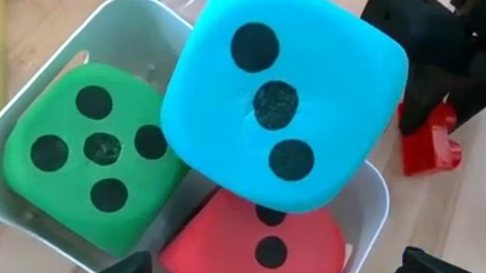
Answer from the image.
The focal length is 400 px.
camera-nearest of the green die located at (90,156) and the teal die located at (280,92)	The teal die.
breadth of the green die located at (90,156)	79mm.
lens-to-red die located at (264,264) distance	207mm.
